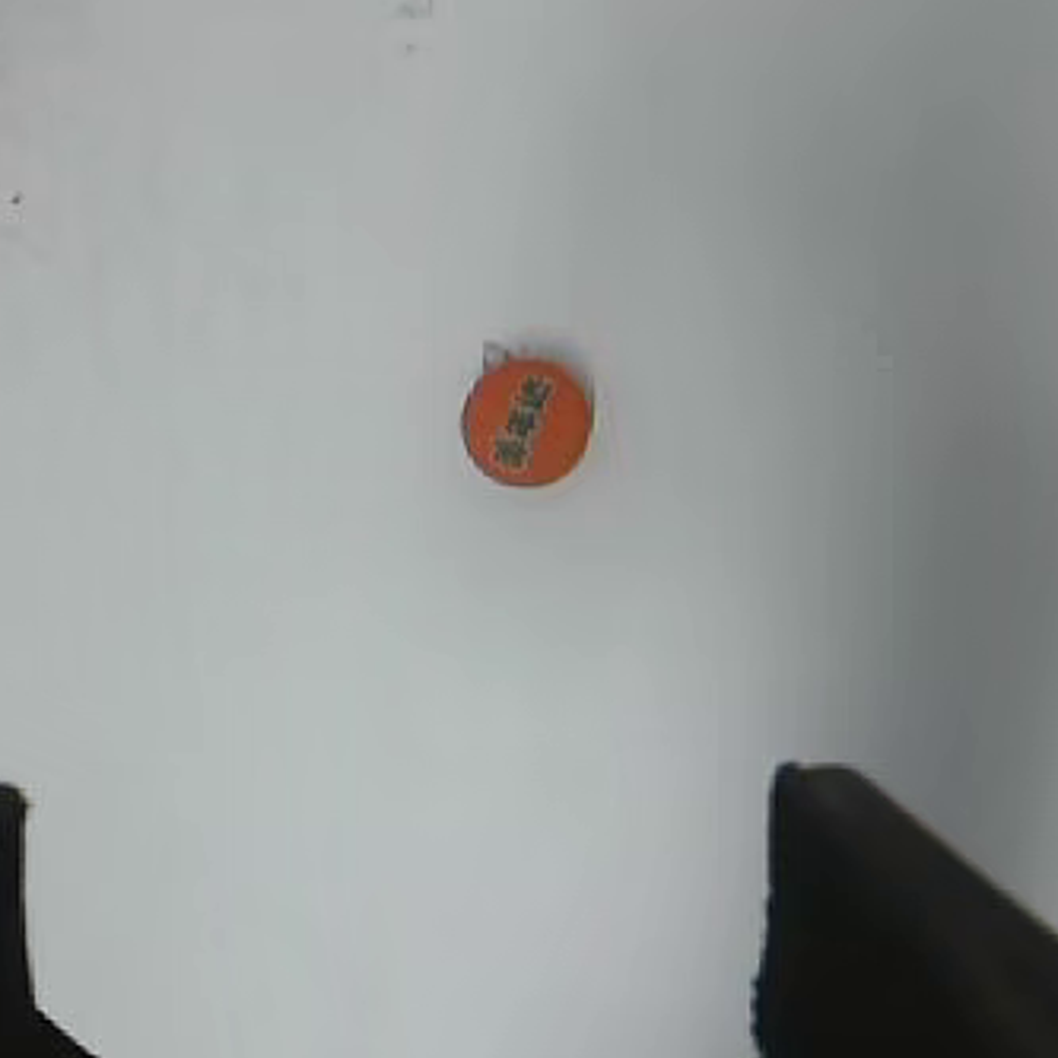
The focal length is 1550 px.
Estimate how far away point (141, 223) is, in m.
0.375
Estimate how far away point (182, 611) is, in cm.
37.9
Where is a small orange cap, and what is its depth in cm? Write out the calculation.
Location: (529, 408)
Opposite edges: (465, 420), (592, 420)
Size in pixels = 592 − 465 = 127 px
Real size ≈ 2.9 cm
Depth = focal length × real size / size in pixels = 1550 × 2.9 / 127 = 35.4 cm
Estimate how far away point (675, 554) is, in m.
0.361
